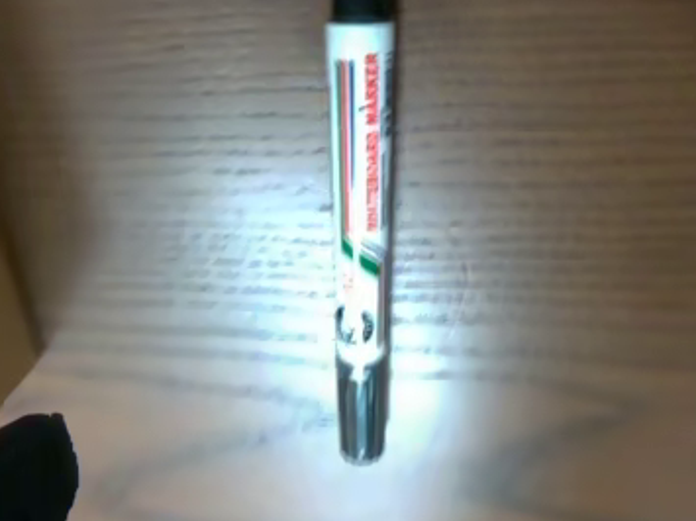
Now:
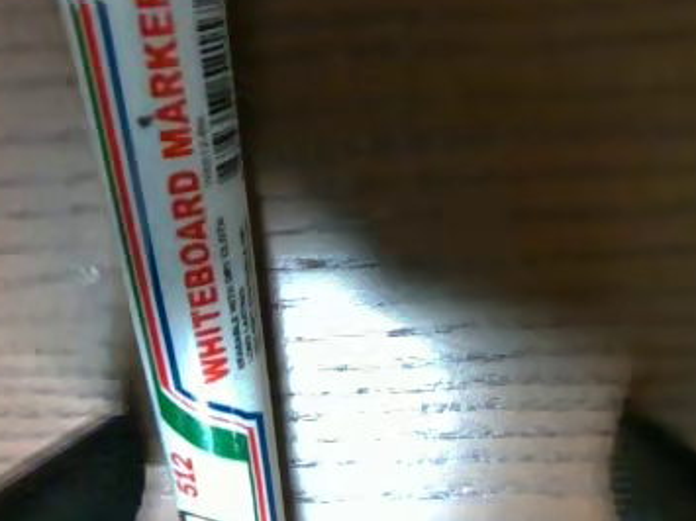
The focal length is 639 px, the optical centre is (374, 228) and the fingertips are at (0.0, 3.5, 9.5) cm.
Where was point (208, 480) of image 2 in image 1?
[359, 283]
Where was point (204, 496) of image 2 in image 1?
[356, 293]
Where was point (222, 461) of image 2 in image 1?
[366, 273]
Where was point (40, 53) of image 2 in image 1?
[298, 76]
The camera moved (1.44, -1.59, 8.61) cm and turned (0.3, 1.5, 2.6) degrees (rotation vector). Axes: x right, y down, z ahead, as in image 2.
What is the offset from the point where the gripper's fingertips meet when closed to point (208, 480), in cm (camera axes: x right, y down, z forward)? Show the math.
Same point in image 1: (359, 283)
Lens distortion: small
Corrected for the turn = (359, 283) rotated by (-0.3, -1.5, -2.6) degrees = (345, 287)
Shift in y = 287 − 480 = -193 px
Pixels from centre = 287 − 228 = 59 px
Depth = (focal length × move down − pixels from centre × move ahead) / shift = (639 × (-1.59) − 59 × 8.61) / (-193) = (-1016.01 − 507.99) / (-193) = -1524 / (-193) = 7.9 cm
Right of the camera = (x − centre x) × depth / focal length = (208 − 374) × 7.9 / 639 = -2.1 cm
Down from the camera = (y − centre y) × depth / focal length = (480 − 228) × 7.9 / 639 = 3.1 cm
From the fingertips = (right, down, depth) − fingertips = (-2.1, 3.1, 7.9) − (0.0, 3.5, 9.5) = (-2.1, -0.4, -1.6) cm
If I closed now, would that point be between the fingertips? maybe
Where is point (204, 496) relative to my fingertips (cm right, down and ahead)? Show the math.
Same point in image 1: (356, 293)
Lens distortion: small
Corrected for the turn = (356, 293) rotated by (-0.3, -1.5, -2.6) degrees = (342, 298)
Shift in y = 298 − 496 = -198 px
Pixels from centre = 298 − 228 = 70 px
Depth = (focal length × move down − pixels from centre × move ahead) / shift = (639 × (-1.59) − 70 × 8.61) / (-198) = (-1016.01 − 602.7) / (-198) = -1618.71 / (-198) = 8.2 cm
Right of the camera = (x − centre x) × depth / focal length = (204 − 374) × 8.2 / 639 = -2.2 cm
Down from the camera = (y − centre y) × depth / focal length = (496 − 228) × 8.2 / 639 = 3.4 cm
From the fingertips = (right, down, depth) − fingertips = (-2.2, 3.4, 8.2) − (0.0, 3.5, 9.5) = (-2.2, -0.1, -1.3) cm
If I closed now, would that point be between the fingertips? maybe
